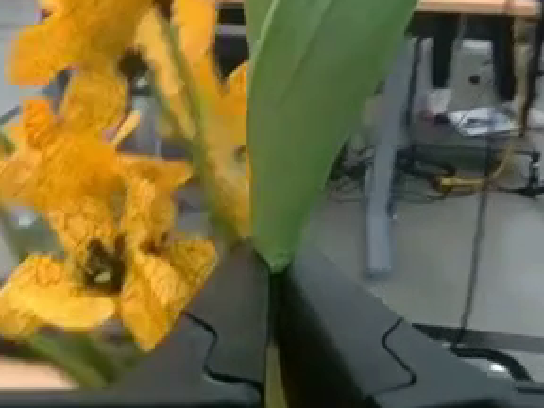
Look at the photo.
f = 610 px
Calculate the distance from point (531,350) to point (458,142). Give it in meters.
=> 1.16 meters
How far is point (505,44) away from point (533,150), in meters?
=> 0.50 meters
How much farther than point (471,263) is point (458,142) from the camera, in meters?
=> 0.57 meters
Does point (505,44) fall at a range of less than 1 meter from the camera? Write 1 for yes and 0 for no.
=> 0
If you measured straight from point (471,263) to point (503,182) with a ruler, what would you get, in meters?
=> 0.66 meters
